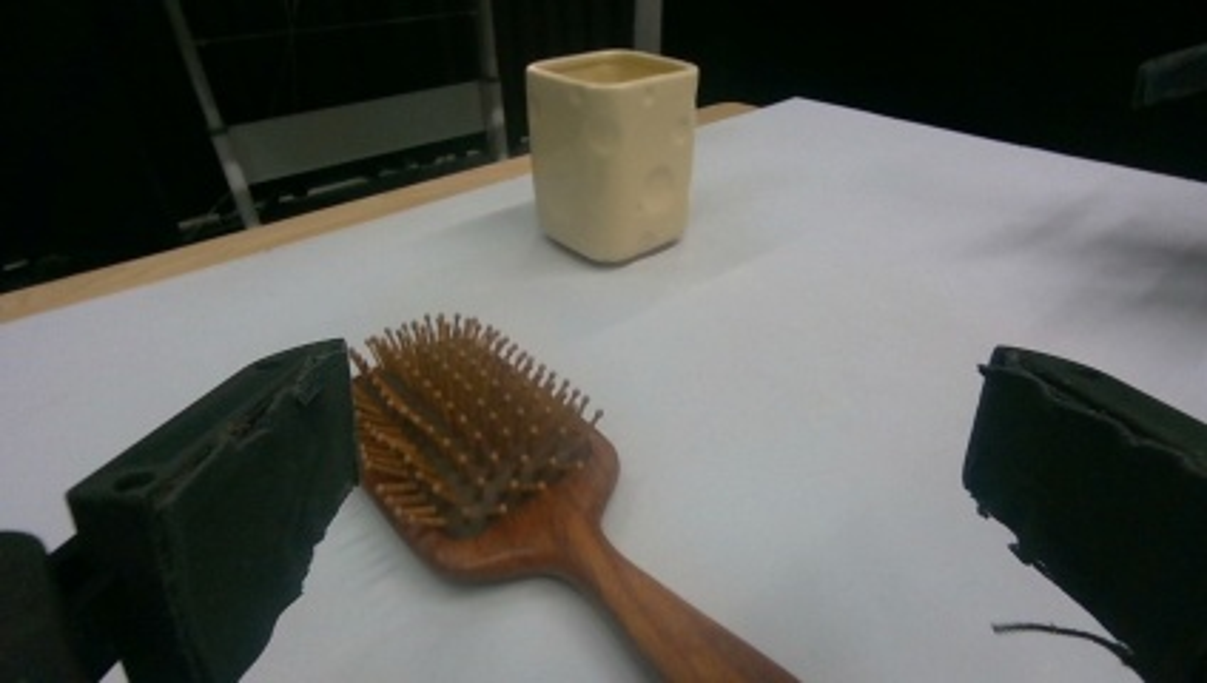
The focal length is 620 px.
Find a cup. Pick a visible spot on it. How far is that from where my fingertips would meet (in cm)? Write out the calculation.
Where the fingertips would meet: at (659, 377), depth ~ 11.2 cm
Cup: at (613, 95), depth ~ 32.5 cm
Ahead = object depth - fingertip depth = 32.5 - 11.2 = 21.3 cm
Right of the fingertips ~ -0.4 cm
Down from the fingertips ~ -13.7 cm
Straight-line distance = sqrt(ahead**2 + right**2 + down**2) = sqrt(21.3**2 + (-0.4)**2 + (-13.7)**2) = 25.3 cm
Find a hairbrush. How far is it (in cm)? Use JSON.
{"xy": [491, 465], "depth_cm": 21.5}
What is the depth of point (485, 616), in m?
0.199
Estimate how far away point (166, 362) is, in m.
0.311
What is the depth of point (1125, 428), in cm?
6.7
